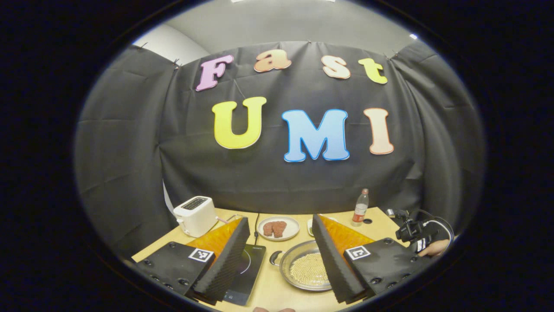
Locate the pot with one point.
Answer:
(302, 269)

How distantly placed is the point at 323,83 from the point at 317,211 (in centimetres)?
89.7

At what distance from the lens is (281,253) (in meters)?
0.455

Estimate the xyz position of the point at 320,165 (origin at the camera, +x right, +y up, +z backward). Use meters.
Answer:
(0.243, -0.046, -0.739)

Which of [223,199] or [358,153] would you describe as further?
[223,199]

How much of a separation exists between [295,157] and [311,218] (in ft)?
1.406

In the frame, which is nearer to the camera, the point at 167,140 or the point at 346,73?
the point at 346,73

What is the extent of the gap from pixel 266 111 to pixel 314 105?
273mm

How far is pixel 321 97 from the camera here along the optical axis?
27.50 inches

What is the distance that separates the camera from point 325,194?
0.762m

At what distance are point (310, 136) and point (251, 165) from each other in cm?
38.1

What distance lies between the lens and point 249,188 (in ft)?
2.637

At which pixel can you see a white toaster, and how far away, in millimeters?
[195, 215], 528 millimeters

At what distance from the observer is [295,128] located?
0.730 m

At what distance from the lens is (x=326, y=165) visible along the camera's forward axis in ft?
2.414

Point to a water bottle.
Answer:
(360, 208)

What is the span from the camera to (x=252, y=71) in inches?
28.81

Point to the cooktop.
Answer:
(249,269)

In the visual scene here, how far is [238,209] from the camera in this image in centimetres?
84.1

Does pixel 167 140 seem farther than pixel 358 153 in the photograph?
Yes

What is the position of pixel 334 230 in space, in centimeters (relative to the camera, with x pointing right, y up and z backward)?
(5.5, -7.9, -10.8)
